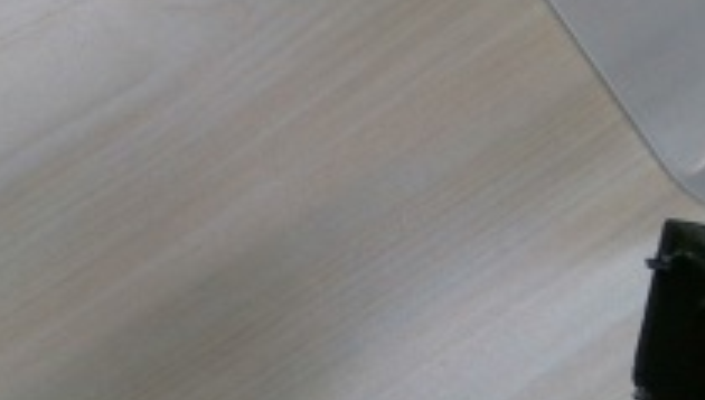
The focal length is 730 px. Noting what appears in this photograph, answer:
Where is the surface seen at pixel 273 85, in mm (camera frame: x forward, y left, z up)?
(200, 22, 31)

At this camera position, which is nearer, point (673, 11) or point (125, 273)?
point (125, 273)

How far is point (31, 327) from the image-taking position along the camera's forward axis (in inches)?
6.99

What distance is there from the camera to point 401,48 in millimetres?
209

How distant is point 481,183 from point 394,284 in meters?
0.037

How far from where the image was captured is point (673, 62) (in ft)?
0.740

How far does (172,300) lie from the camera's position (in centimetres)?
18.6

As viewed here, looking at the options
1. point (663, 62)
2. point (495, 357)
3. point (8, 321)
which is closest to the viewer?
point (8, 321)

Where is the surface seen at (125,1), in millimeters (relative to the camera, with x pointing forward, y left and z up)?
(195, 63, 55)

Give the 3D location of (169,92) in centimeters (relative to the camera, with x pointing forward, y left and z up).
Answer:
(19.4, 5.0, 2.9)

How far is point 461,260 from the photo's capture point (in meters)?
0.204

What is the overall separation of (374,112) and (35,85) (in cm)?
9.3

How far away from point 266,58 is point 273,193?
0.123 ft

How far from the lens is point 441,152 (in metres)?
0.207

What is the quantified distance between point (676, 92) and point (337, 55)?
0.096 meters

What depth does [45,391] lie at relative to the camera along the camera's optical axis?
0.577ft

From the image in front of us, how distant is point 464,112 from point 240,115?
0.062 meters

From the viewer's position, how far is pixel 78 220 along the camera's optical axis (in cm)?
18.4

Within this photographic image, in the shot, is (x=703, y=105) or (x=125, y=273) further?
(x=703, y=105)

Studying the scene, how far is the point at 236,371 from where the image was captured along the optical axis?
0.187m

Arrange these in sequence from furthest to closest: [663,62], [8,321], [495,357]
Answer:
[663,62]
[495,357]
[8,321]

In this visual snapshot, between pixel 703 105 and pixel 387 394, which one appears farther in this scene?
pixel 703 105

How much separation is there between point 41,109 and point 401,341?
0.114 metres
